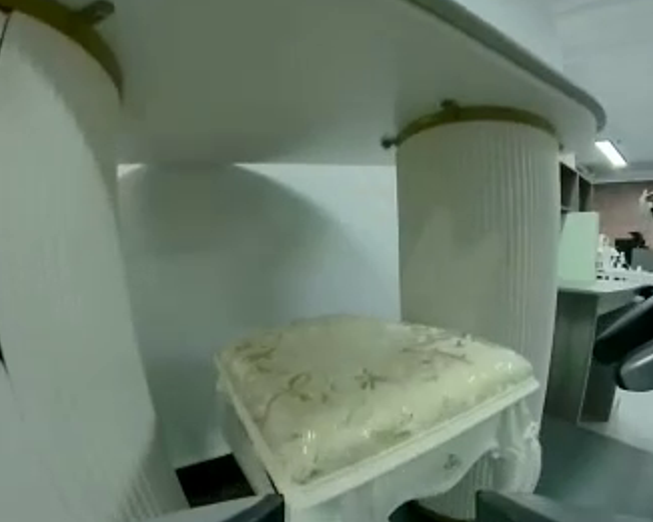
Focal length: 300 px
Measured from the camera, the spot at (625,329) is 178 mm away.
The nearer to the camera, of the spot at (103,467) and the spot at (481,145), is the spot at (103,467).
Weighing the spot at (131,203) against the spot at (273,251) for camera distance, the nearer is the spot at (131,203).
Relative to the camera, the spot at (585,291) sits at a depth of 722 mm.
